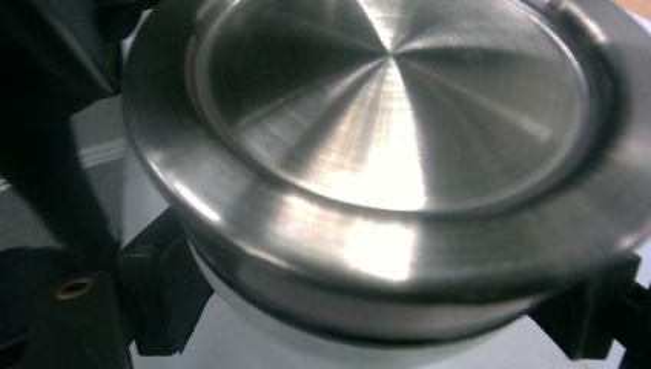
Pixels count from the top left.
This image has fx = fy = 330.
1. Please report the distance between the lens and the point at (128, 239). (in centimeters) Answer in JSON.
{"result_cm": 20.1}
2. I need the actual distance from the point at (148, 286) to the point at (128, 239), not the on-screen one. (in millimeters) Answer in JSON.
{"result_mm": 155}
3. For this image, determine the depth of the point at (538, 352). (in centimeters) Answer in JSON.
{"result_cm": 15.5}
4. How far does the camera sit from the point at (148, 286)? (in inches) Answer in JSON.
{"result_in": 2.8}
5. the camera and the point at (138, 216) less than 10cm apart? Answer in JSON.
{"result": false}
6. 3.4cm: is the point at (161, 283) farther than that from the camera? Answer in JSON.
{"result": true}
